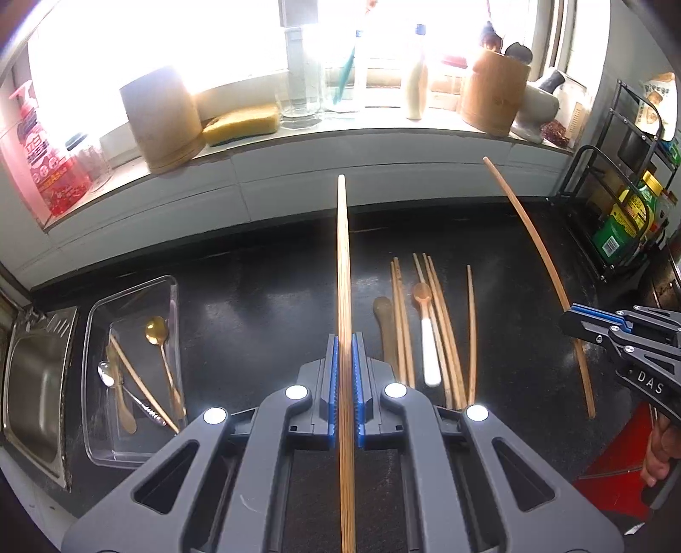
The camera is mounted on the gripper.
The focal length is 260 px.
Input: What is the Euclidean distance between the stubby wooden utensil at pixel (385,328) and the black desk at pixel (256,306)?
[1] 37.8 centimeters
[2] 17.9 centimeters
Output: [2] 17.9 centimeters
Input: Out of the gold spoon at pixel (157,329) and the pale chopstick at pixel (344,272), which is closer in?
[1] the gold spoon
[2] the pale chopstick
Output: [2] the pale chopstick
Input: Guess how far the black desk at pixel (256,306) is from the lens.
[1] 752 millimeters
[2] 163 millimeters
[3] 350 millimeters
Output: [3] 350 millimeters
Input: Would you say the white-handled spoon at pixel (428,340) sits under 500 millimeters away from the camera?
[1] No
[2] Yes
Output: [2] Yes
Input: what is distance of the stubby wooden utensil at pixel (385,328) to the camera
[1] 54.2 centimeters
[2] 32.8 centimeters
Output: [2] 32.8 centimeters
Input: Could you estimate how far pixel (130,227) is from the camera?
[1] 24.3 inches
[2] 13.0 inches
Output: [2] 13.0 inches
